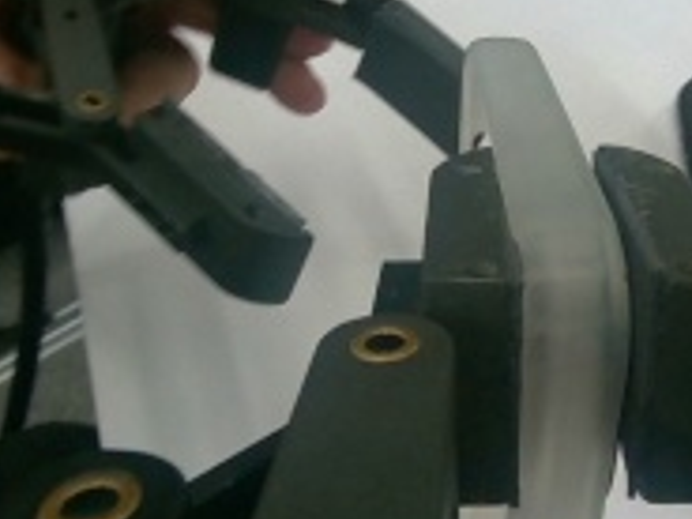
**Question:** Where along the depth axis is the spot at pixel (95, 152), counting from the camera?
**Answer:** 6.5 inches, roughly.

**Question:** Where along the depth axis is the spot at pixel (520, 13), counting from the camera?
**Answer:** 15.1 inches, roughly.

**Question:** Where along the depth axis is the spot at pixel (80, 137), counting from the camera?
**Answer:** 6.4 inches, roughly.

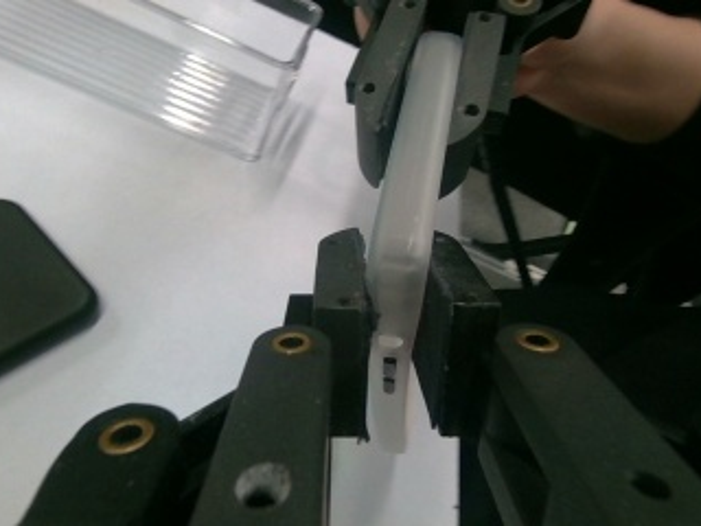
**Question:** Where along the depth axis is the spot at pixel (14, 112), counting from the camera?
**Answer:** 10.3 inches, roughly.

**Question:** Where along the depth axis is the spot at pixel (20, 307), counting from the camera?
**Answer:** 7.5 inches, roughly.

**Question:** Where along the depth axis is the spot at pixel (191, 117), counting from the camera?
**Answer:** 12.3 inches, roughly.

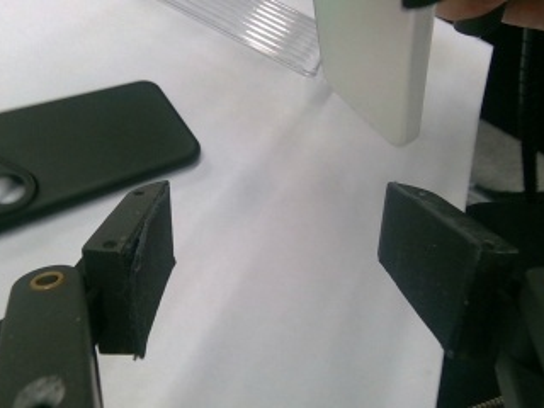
**Question:** Where along the depth axis is the spot at pixel (216, 99), counting from the camera?
**Answer:** 11.1 inches, roughly.

**Question:** Where along the depth axis is the spot at pixel (126, 179), counting from the camera?
**Answer:** 8.3 inches, roughly.

**Question:** Where along the depth axis is the spot at pixel (138, 116), counting from the camera?
**Answer:** 9.3 inches, roughly.

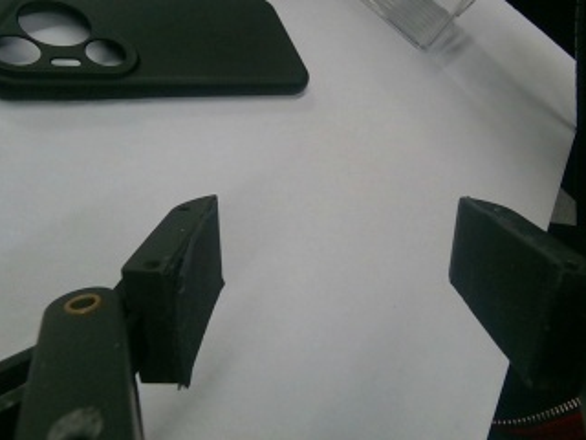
**Question:** Where along the depth axis is the spot at pixel (237, 402), counting from the camera?
**Answer:** 5.8 inches, roughly.

**Question:** Where along the depth axis is the spot at pixel (6, 195), counting from the camera?
**Answer:** 6.0 inches, roughly.

**Question:** Where along the depth axis is the spot at pixel (411, 209), counting from the camera?
**Answer:** 9.3 inches, roughly.

